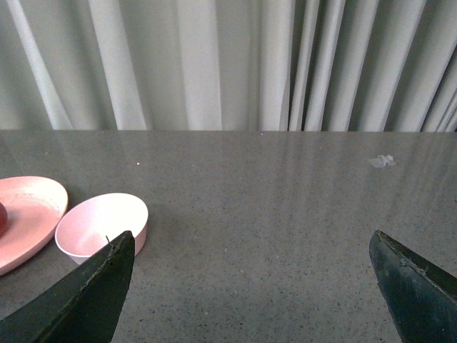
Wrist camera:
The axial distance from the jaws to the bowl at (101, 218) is 10.2 inches.
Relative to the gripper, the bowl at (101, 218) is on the left.
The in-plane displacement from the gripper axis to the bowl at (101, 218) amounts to 7.9 inches left and 7.9 inches down.
